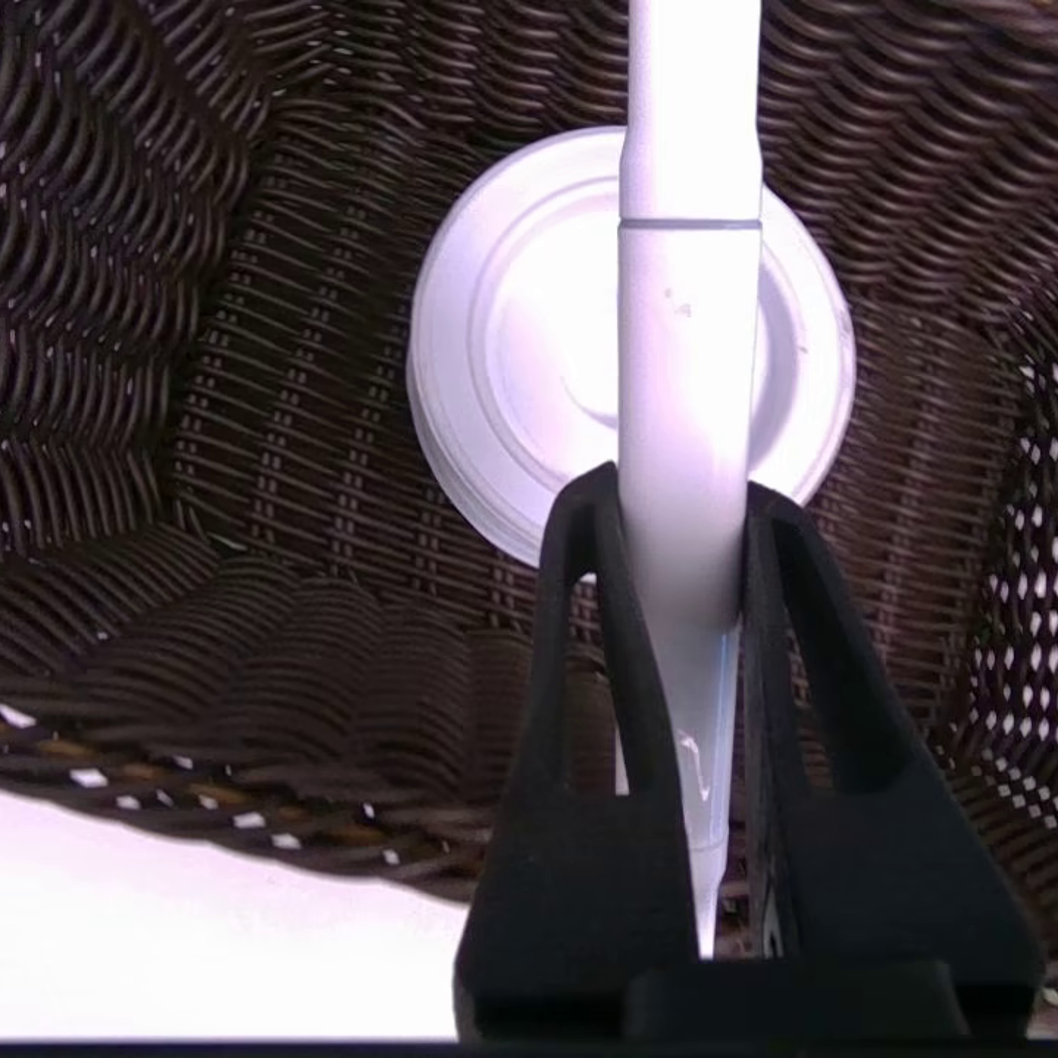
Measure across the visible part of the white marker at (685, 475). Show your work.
Actual span ≈ 1.5 cm
Opposite edges: (619, 475), (748, 476)
Span in pixels = √((748 - 619)² + (476 - 475)²) = 129 px
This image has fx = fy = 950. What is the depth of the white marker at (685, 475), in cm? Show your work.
Distance = focal length × actual span / span in pixels = 950 × 1.5 / 129 = 11.0 cm
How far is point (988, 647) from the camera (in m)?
0.276
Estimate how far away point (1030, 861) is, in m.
0.220
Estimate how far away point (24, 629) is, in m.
0.160
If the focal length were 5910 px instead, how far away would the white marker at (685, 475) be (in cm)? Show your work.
Distance = focal length × actual span / span in pixels = 5910 × 1.5 / 129 = 68.7 cm
